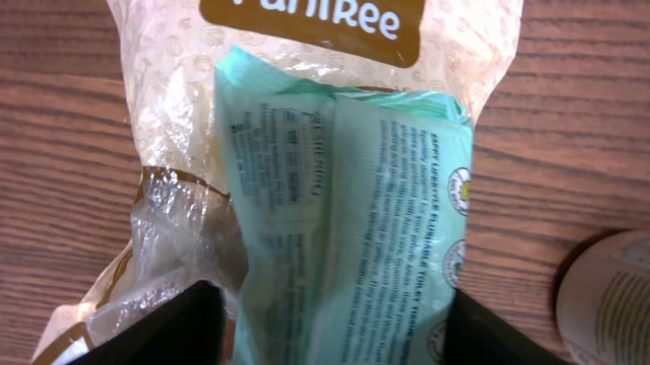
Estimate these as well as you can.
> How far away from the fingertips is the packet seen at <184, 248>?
5.4cm
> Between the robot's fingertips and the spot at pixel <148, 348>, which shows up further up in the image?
the robot's fingertips
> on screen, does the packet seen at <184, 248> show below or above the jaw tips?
above
